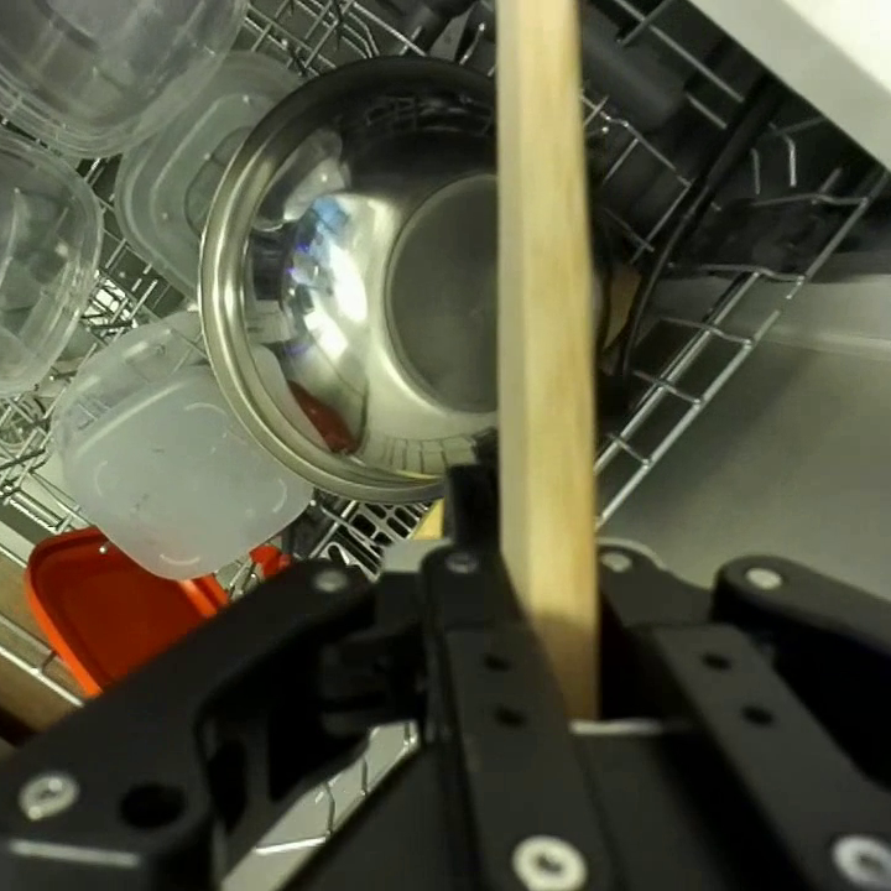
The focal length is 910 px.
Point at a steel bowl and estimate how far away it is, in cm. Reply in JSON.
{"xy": [350, 230], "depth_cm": 51.4}
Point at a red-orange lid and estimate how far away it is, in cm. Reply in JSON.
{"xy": [113, 610], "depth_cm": 63.0}
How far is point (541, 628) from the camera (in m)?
0.121
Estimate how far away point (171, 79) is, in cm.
53.1
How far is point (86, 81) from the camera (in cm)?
51.4
